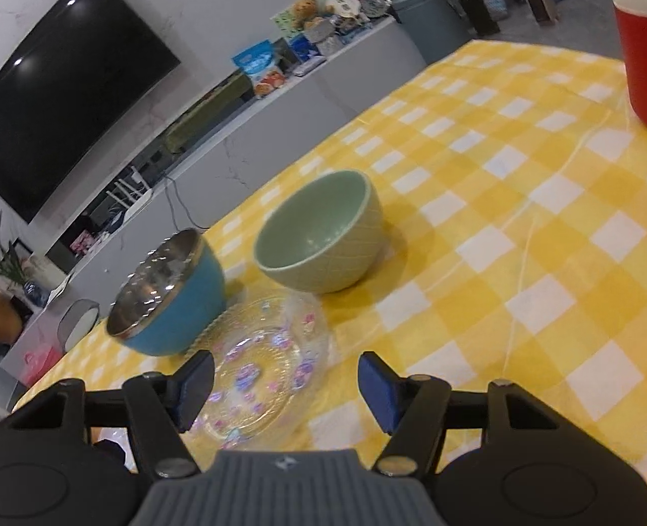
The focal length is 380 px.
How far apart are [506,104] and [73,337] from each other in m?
1.65

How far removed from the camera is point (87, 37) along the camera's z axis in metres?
1.24

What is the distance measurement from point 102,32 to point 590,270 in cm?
187.9

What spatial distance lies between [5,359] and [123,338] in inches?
101.09

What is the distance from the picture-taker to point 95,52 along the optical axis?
129.1 centimetres

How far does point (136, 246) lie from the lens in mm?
1670

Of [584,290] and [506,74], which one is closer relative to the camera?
[584,290]

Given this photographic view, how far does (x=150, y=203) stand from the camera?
1.59 m

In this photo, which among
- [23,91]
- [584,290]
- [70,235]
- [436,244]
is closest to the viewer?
[584,290]

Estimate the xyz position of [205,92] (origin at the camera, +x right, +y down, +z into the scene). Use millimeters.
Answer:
(-554, -830, 1635)

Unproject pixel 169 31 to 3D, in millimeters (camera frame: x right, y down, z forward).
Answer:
(-692, -1092, 1418)

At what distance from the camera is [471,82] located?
378 millimetres

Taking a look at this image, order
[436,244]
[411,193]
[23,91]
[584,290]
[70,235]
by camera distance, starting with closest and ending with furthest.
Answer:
[584,290]
[436,244]
[411,193]
[23,91]
[70,235]

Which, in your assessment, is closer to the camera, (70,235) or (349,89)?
(349,89)

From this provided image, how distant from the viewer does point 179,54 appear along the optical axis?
149.3 cm

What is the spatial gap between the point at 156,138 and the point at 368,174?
1.67m

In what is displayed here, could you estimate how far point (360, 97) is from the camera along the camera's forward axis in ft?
5.14

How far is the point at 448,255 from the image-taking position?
23.7 centimetres

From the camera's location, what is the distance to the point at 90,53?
4.210 ft

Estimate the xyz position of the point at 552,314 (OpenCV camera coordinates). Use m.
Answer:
(0.118, 0.025, 0.166)

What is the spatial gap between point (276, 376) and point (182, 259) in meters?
0.16

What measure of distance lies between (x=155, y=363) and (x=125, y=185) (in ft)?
5.43

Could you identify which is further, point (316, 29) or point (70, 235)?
point (70, 235)
